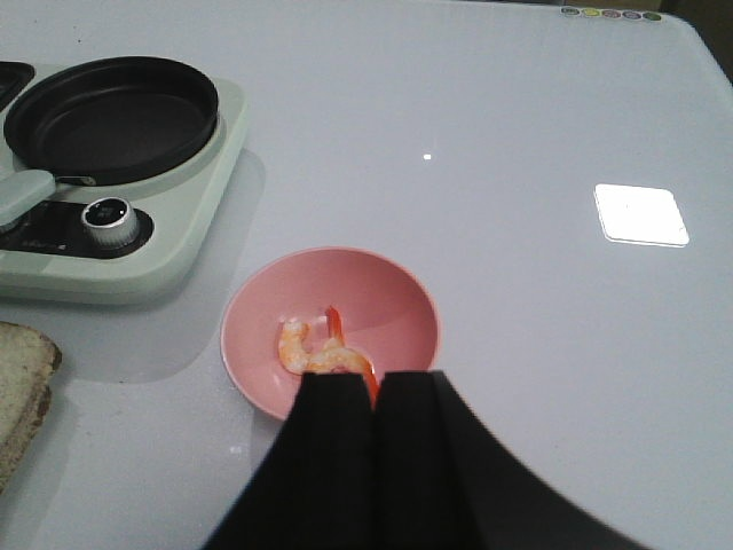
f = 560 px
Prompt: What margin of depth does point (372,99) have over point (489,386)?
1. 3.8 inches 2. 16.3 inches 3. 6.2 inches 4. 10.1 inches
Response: 4

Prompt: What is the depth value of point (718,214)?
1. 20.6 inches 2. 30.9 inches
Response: 1

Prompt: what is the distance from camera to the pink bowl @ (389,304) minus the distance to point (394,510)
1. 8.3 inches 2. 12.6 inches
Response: 2

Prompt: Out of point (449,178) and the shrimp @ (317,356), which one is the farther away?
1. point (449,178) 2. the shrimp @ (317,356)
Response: 1

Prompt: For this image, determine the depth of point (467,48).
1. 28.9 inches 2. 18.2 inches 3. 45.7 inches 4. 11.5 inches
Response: 1

